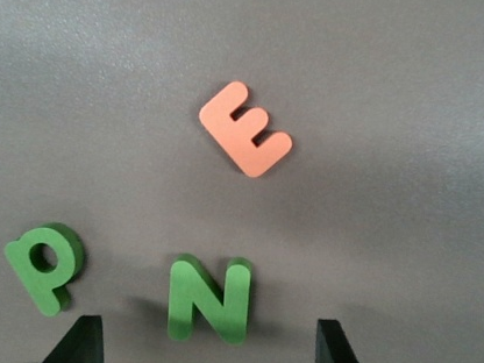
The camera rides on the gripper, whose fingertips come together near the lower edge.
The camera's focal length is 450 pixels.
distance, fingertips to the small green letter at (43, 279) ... 2.6 inches.
